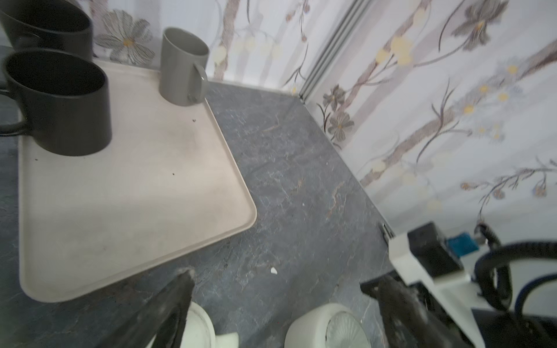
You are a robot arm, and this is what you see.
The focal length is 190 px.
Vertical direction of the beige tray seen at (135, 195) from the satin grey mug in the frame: down
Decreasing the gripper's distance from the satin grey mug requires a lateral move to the left.
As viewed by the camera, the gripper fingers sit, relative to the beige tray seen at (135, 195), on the right.
